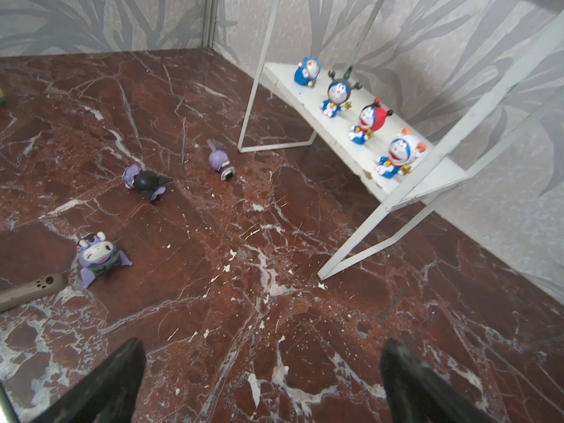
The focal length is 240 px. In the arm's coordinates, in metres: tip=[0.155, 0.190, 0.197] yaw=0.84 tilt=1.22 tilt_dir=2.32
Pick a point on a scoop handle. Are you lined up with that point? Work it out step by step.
Scoop handle: at (3, 296)
Spot straight below the gripper: (209, 407)
Offset right in the picture ~ -0.210 m
Offset up in the picture ~ 0.075 m
Picture right, in the arm's axes = (cos(yaw), sin(yaw)) = (cos(0.84), sin(0.84)) = (0.667, 0.745)
Picture up, in the arm's axes = (-sin(yaw), cos(yaw)) = (-0.745, 0.667)
Move = offset right * picture right + offset up * picture up = -0.210 * (0.667, 0.745) + 0.075 * (-0.745, 0.667) = (-0.196, -0.106) m
Goal = tip + move = (0.155, 0.190) + (-0.196, -0.106) = (-0.041, 0.084) m
Distance to move = sqrt((-0.196)**2 + (-0.106)**2) = 0.223 m
Lined up (within 0.02 m)? 0.223 >= 0.02, so no
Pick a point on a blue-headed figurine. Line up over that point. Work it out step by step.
Blue-headed figurine: at (307, 70)
Spot straight below the gripper: (209, 407)
Offset right in the picture ~ 0.078 m
Offset up in the picture ~ 0.360 m
Picture right, in the arm's axes = (cos(yaw), sin(yaw)) = (cos(0.84), sin(0.84)) = (0.667, 0.745)
Picture up, in the arm's axes = (-sin(yaw), cos(yaw)) = (-0.745, 0.667)
Move = offset right * picture right + offset up * picture up = 0.078 * (0.667, 0.745) + 0.360 * (-0.745, 0.667) = (-0.216, 0.298) m
Goal = tip + move = (0.155, 0.190) + (-0.216, 0.298) = (-0.061, 0.488) m
Distance to move = sqrt((-0.216)**2 + 0.298**2) = 0.368 m
Already lined up (within 0.02 m)? 0.368 >= 0.02, so no
